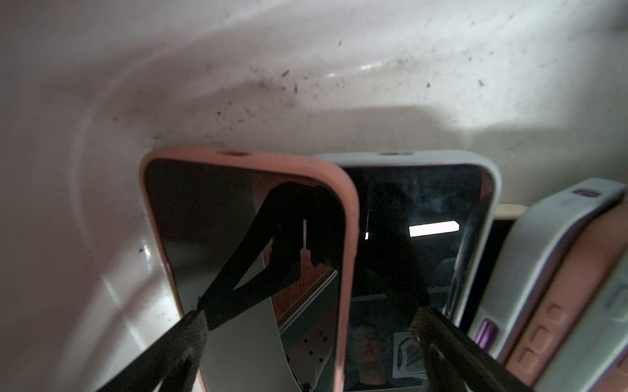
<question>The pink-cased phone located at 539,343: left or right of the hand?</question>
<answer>right</answer>
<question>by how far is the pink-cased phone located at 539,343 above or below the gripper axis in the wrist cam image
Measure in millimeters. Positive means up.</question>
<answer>-6</answer>
